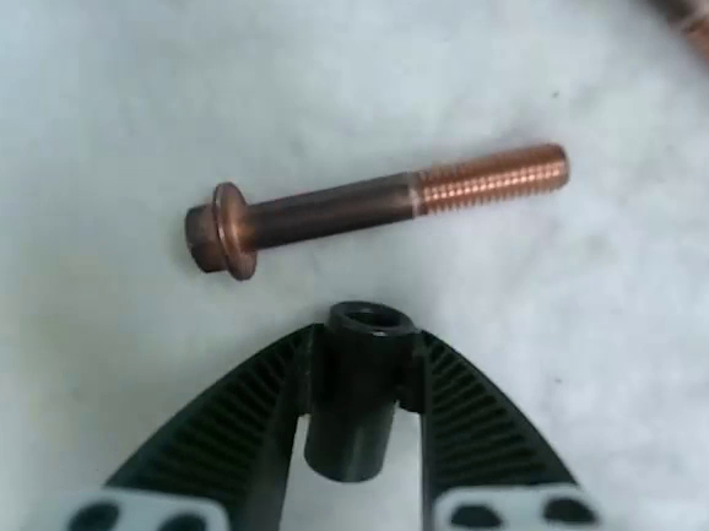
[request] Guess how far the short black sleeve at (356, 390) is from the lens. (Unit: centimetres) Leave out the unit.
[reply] 11.4
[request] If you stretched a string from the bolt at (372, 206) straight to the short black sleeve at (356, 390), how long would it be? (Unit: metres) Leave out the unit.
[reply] 0.038
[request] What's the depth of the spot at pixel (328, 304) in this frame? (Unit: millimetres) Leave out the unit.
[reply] 126
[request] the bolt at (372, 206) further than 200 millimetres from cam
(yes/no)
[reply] no
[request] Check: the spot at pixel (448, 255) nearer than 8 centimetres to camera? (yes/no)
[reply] no
